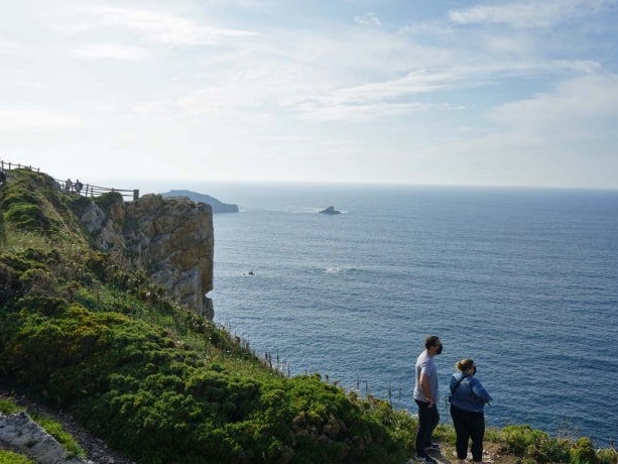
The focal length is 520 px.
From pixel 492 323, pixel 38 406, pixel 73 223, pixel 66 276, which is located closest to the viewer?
pixel 38 406

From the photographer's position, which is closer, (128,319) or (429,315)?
(128,319)

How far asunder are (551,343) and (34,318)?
204ft

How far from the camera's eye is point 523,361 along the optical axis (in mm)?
58108

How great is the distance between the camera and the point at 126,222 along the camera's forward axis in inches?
1914

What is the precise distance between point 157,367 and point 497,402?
42605 millimetres

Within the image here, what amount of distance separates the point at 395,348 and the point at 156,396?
5092 centimetres

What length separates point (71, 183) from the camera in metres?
47.8

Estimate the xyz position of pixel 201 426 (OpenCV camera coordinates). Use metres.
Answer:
(-2.45, 4.40, 11.84)

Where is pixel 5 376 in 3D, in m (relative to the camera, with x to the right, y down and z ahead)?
(-7.94, 3.79, 13.64)

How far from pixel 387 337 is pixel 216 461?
181 ft

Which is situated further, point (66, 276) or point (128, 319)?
point (66, 276)

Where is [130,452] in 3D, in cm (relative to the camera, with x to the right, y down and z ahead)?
(-392, 484, 1146)

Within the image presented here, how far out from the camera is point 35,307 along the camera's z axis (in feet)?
52.4

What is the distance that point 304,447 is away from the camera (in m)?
11.9

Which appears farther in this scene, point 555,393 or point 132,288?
point 555,393

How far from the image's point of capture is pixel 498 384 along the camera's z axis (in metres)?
51.9

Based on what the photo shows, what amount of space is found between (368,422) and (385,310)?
6449cm

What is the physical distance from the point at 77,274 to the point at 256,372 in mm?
9212

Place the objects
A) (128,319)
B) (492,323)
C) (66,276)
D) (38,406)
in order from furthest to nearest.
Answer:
1. (492,323)
2. (66,276)
3. (128,319)
4. (38,406)

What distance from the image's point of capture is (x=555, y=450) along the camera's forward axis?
1392 cm

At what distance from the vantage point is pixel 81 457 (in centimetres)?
1079

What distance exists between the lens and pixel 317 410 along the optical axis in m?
12.7
